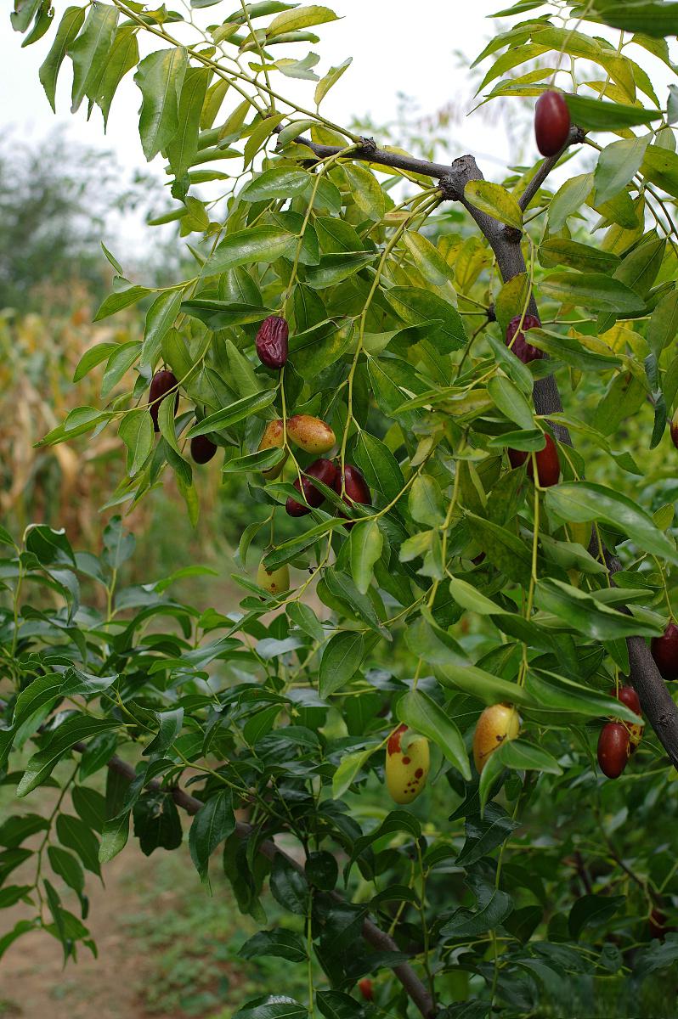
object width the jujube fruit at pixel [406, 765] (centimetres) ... 2
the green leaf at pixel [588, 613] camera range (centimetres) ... 52
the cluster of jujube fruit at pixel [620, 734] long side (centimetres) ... 4
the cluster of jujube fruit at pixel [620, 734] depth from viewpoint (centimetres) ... 60
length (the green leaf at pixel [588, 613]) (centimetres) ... 5
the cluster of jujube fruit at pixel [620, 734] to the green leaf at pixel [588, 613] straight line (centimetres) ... 10
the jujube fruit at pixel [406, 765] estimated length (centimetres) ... 3
